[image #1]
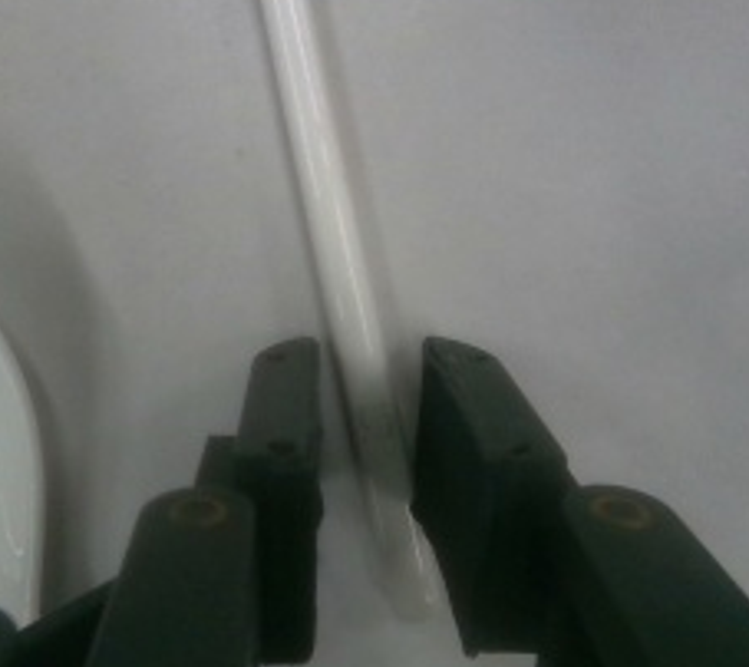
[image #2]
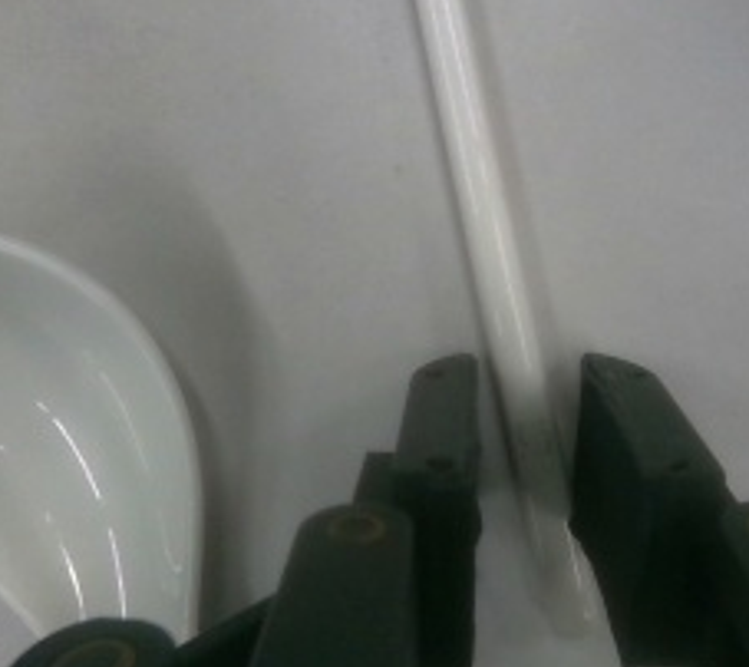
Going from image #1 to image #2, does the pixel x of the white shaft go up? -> yes
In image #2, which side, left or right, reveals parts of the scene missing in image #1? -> left
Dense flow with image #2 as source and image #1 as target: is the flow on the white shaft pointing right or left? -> left
